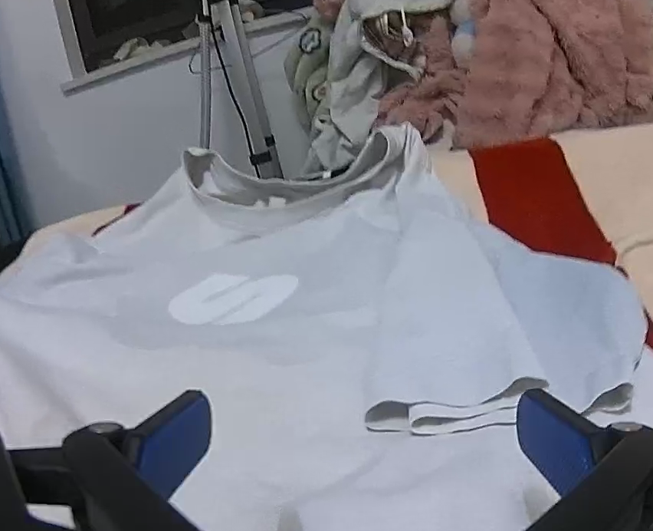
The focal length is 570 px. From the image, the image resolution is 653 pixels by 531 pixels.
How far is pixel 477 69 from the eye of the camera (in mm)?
1001

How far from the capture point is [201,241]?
537mm

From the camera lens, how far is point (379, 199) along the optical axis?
1.674 feet

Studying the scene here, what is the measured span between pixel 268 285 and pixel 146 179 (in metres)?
1.492

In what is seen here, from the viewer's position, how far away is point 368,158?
54.7 cm

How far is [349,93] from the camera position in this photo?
1.211 m

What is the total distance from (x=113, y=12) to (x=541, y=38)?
139.6 centimetres

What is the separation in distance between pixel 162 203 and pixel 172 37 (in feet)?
4.431

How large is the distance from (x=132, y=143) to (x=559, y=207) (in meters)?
1.596

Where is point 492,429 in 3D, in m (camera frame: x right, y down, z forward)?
(0.073, 0.073, 0.240)

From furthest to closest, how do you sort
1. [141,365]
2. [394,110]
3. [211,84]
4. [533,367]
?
1. [211,84]
2. [394,110]
3. [141,365]
4. [533,367]

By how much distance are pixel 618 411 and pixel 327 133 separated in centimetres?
109.6

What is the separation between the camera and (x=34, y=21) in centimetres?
162.1

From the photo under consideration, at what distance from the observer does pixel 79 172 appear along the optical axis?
5.917ft

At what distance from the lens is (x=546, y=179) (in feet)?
1.620

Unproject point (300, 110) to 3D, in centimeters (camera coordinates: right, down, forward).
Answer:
(-7.4, -41.6, 150.1)

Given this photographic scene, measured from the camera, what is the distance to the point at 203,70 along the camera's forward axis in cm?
140.6

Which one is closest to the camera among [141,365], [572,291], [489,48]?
[572,291]

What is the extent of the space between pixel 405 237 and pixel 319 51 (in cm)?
105.5

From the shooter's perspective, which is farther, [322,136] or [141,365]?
[322,136]

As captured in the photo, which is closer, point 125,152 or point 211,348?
point 211,348

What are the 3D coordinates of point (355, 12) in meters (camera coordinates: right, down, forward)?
(0.056, -0.547, 1.151)
